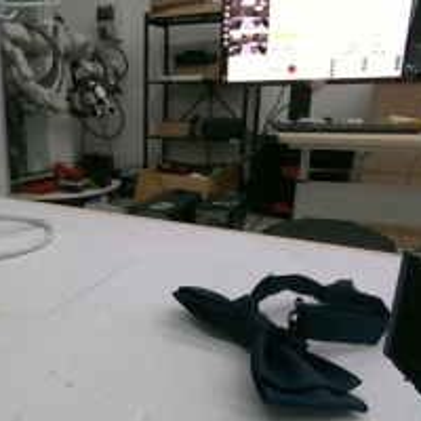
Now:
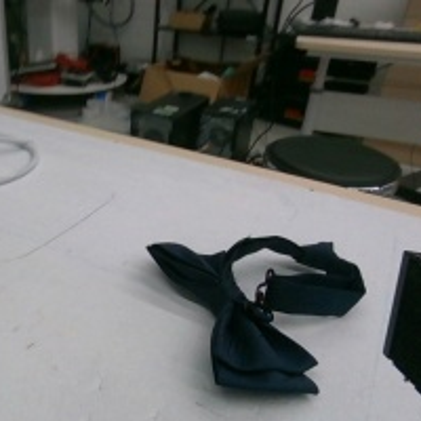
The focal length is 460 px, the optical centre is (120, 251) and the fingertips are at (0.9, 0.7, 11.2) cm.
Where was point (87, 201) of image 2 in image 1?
[106, 263]
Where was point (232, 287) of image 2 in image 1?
[263, 319]
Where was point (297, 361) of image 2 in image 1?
[341, 380]
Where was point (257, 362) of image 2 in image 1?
[302, 380]
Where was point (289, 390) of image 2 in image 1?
[338, 406]
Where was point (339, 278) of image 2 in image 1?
[365, 308]
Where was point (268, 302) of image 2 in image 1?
[301, 329]
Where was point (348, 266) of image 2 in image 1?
[371, 299]
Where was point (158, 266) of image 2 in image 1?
[186, 309]
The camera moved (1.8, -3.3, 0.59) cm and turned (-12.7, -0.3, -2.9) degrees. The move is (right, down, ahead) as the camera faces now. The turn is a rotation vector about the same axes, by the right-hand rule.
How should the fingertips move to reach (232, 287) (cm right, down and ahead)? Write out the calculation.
In image 1: (263, 319)
Lens distortion: small
With the camera's turn undone = (263, 319) rotated by (12.7, 0.3, 2.9) degrees = (263, 224)
Disparity in y = 224 - 287 = -63 px
Pixels from centre = 224 - 251 = -27 px
Depth = (focal length * move down - pixels from centre * move ahead) / disparity = (460 * (-3.3) - (-27) * 0.59) / (-63) = (-1518 - (-15.93)) / (-63) = -1502.07 / (-63) = 23.8 cm
Right of the camera = (x - centre x) * depth / focal length = (232 - 120) * 23.8 / 460 = 5.8 cm
Down from the camera = (y - centre y) * depth / focal length = (287 - 251) * 23.8 / 460 = 1.9 cm
Offset = (right, down, depth) - fingertips = (5.8, 1.9, 23.8) - (0.9, 0.7, 11.2) = (4.9, 1.2, 12.6) cm
Is that point where the fingertips would close? no
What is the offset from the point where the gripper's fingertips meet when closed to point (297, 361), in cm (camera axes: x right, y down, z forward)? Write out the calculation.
In image 1: (341, 380)
Lens distortion: small
With the camera's turn undone = (341, 380) rotated by (12.7, 0.3, 2.9) degrees = (331, 286)
Disparity in y = 286 - 361 = -75 px
Pixels from centre = 286 - 251 = 35 px
Depth = (focal length * move down - pixels from centre * move ahead) / disparity = (460 * (-3.3) - 35 * 0.59) / (-75) = (-1518 - 20.65) / (-75) = -1538.65 / (-75) = 20.5 cm
Right of the camera = (x - centre x) * depth / focal length = (297 - 120) * 20.5 / 460 = 7.9 cm
Down from the camera = (y - centre y) * depth / focal length = (361 - 251) * 20.5 / 460 = 4.9 cm
Offset = (right, down, depth) - fingertips = (7.9, 4.9, 20.5) - (0.9, 0.7, 11.2) = (7.0, 4.2, 9.3) cm
Is that point where the fingertips would close? no
